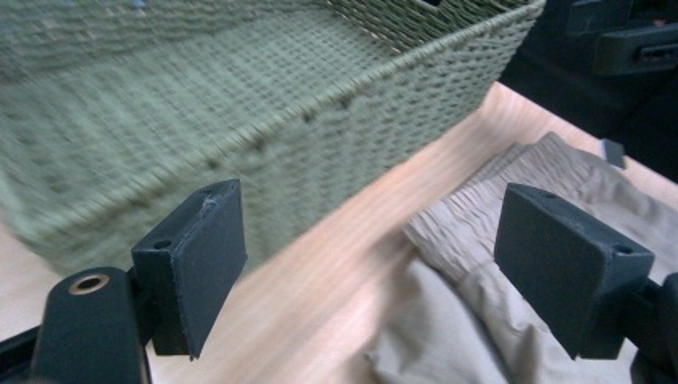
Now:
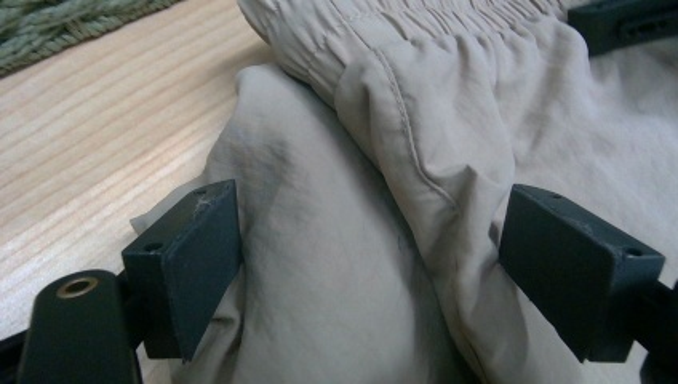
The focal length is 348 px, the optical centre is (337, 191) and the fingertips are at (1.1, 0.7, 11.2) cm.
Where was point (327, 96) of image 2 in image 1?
[453, 279]
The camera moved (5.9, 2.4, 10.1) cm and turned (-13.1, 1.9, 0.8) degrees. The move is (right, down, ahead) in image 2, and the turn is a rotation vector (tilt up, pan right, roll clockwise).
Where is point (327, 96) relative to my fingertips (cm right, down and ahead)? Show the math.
Match in image 1: (453, 279)
Lens distortion: small
Without the rotation = (453, 279) rotated by (13.1, -1.9, -0.8) degrees = (438, 196)
Parallax in x = 438 - 327 = 111 px
Pixels from centre = 438 - 337 = 101 px
Depth = (focal length × move right - pixels from centre × move ahead) / parallax = (348 × 5.9 - 101 × 10.1) / 111 = (2053.2 - 1020.1) / 111 = 1033.1 / 111 = 9.3 cm
Right of the camera = (x - centre x) × depth / focal length = (327 - 337) × 9.3 / 348 = -0.3 cm
Down from the camera = (y - centre y) × depth / focal length = (96 - 191) × 9.3 / 348 = -2.5 cm
Offset = (right, down, depth) - fingertips = (-0.3, -2.5, 9.3) - (1.1, 0.7, 11.2) = (-1.4, -3.2, -1.9) cm
Would closing now pinch that exact spot? no
